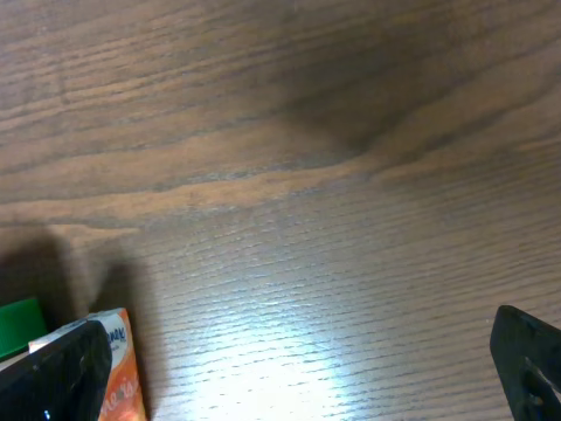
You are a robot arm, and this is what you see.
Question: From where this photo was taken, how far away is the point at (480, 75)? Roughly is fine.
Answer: 20 centimetres

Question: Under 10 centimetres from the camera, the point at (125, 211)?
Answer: no

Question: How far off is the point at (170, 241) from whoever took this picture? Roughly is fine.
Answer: 22 centimetres

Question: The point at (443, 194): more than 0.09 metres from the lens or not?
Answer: yes

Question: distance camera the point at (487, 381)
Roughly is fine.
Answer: 20 centimetres

